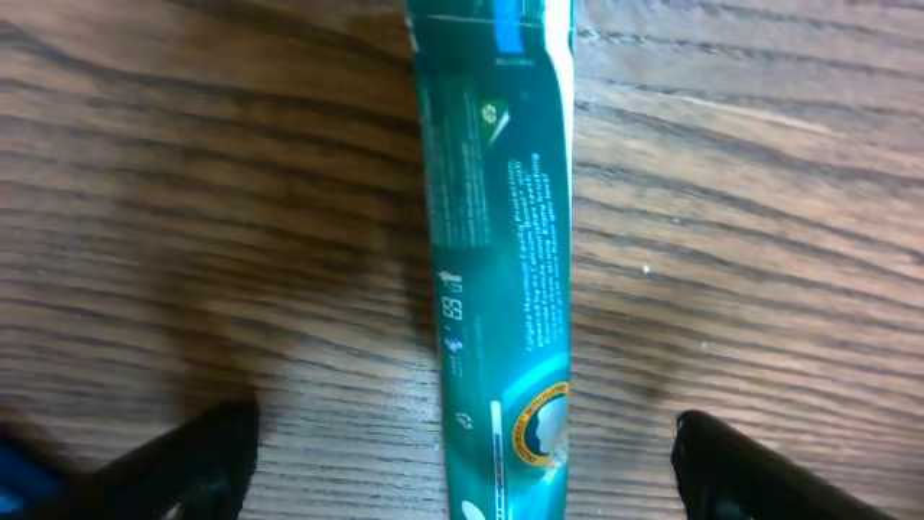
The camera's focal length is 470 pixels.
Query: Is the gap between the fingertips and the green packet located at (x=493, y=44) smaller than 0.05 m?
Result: no
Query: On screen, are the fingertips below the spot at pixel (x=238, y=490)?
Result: no
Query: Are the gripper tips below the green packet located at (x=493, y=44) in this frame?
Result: yes
